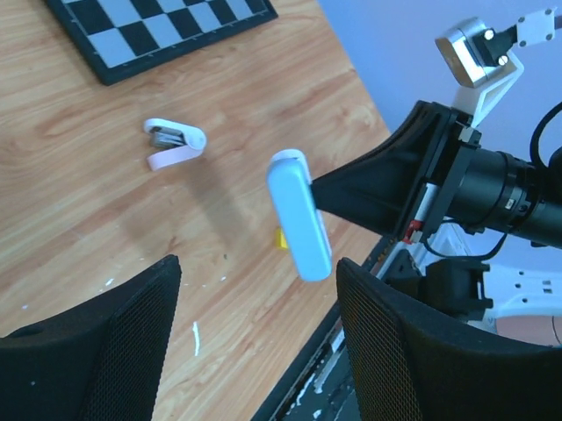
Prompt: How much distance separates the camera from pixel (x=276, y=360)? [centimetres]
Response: around 44.7 cm

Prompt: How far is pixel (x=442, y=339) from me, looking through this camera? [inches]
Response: around 2.7 in

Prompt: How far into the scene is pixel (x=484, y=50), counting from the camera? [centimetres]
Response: around 24.9 cm

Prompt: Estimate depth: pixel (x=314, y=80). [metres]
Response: around 0.630 m

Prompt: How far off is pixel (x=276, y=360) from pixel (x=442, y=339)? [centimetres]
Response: around 41.0 cm

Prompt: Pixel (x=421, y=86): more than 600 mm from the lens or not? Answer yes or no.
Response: yes

